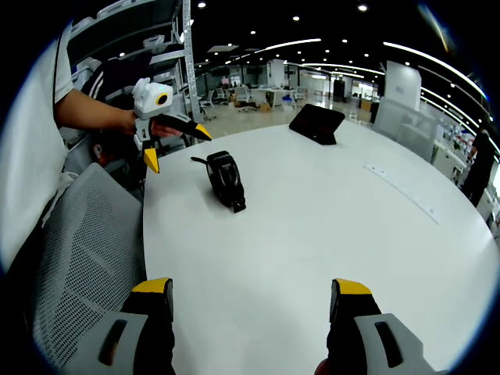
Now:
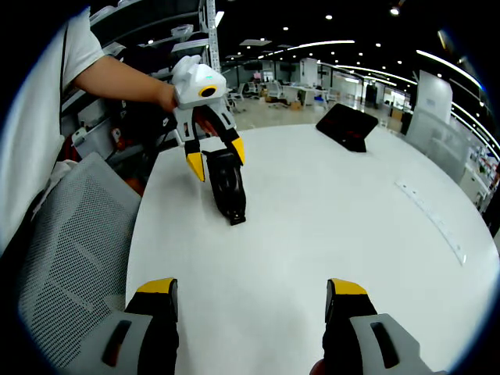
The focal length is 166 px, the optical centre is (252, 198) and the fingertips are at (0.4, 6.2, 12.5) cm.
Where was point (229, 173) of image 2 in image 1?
[231, 169]
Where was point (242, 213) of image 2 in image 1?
[243, 201]
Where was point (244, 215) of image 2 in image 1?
[244, 203]
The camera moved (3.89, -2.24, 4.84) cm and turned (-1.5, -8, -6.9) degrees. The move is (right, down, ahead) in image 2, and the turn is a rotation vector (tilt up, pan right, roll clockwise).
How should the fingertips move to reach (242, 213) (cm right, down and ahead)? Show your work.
Match in image 1: (243, 201)
Lens distortion: small
With the camera's turn undone = (243, 201) rotated by (1.5, 8, 6.9) degrees = (266, 197)
Parallax in x = 266 − 242 = 24 px
Pixels from centre = 266 − 252 = 14 px
Depth = (focal length × move right − pixels from centre × move ahead) / parallax = (166 × 3.89 − 14 × 4.84) / 24 = (645.74 − 67.76) / 24 = 577.98 / 24 = 24.1 cm
Right of the camera = (x − centre x) × depth / focal length = (242 − 252) × 24.1 / 166 = -1.5 cm
Down from the camera = (y − centre y) × depth / focal length = (213 − 198) × 24.1 / 166 = 2.2 cm
Offset = (right, down, depth) − fingertips = (-1.5, 2.2, 24.1) − (0.4, 6.2, 12.5) = (-1.9, -4.0, 11.6) cm
If I closed now, would that point be between the fingertips? no
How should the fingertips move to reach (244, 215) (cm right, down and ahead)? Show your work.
Match in image 1: (244, 203)
Lens distortion: small
With the camera's turn undone = (244, 203) rotated by (1.5, 8, 6.9) degrees = (267, 199)
Parallax in x = 267 − 244 = 23 px
Pixels from centre = 267 − 252 = 15 px
Depth = (focal length × move right − pixels from centre × move ahead) / parallax = (166 × 3.89 − 15 × 4.84) / 23 = (645.74 − 72.6) / 23 = 573.14 / 23 = 24.9 cm
Right of the camera = (x − centre x) × depth / focal length = (244 − 252) × 24.9 / 166 = -1.2 cm
Down from the camera = (y − centre y) × depth / focal length = (215 − 198) × 24.9 / 166 = 2.5 cm
Offset = (right, down, depth) − fingertips = (-1.2, 2.5, 24.9) − (0.4, 6.2, 12.5) = (-1.6, -3.7, 12.4) cm
If I closed now, would that point be between the fingertips? no
